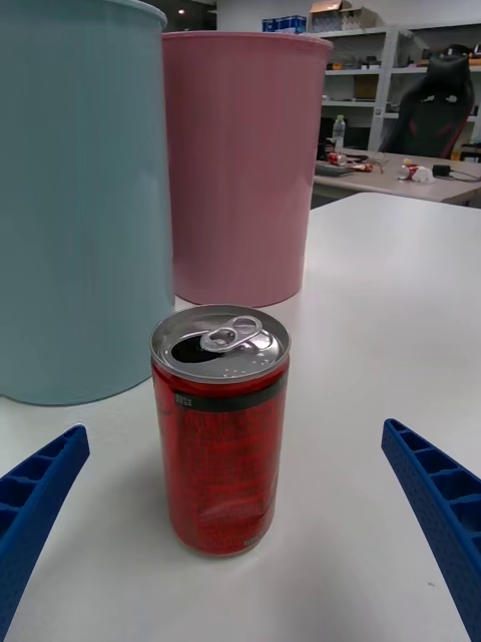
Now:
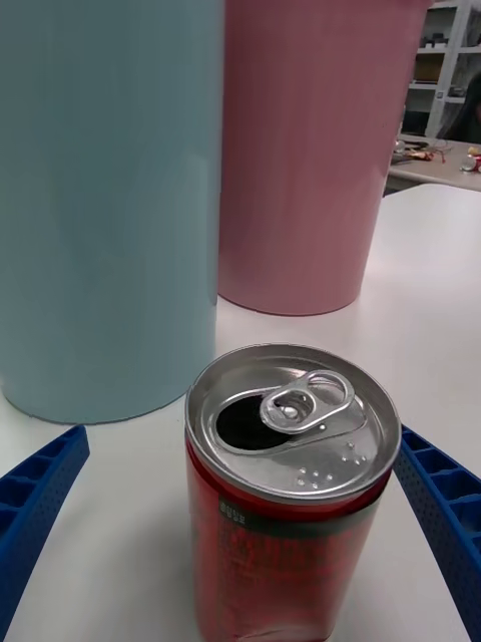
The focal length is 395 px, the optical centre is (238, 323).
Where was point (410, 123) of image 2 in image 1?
[353, 138]
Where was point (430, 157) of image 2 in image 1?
[370, 169]
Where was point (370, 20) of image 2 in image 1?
[281, 63]
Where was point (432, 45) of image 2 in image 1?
[367, 67]
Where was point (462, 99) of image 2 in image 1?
[397, 115]
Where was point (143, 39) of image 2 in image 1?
[101, 89]
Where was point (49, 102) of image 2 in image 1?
[30, 137]
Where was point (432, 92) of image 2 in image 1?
[371, 109]
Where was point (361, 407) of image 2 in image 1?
[266, 334]
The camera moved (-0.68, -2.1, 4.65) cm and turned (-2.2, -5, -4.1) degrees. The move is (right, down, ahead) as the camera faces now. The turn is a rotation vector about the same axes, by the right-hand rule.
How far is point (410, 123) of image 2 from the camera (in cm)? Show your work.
In image 1: (353, 138)
Lens distortion: small
With the camera's turn undone = (353, 138) rotated by (2.2, 5, 4.1) degrees = (408, 123)
Parallax in x = 408 - 410 = -2 px, too small to triangulate
Depth: about 631.7 cm
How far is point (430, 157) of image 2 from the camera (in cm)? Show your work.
In image 1: (370, 169)
Lens distortion: small
With the camera's turn undone = (370, 169) rotated by (2.2, 5, 4.1) degrees = (424, 157)
Parallax in x = 424 - 430 = -6 px, too small to triangulate
Depth: about 161.7 cm
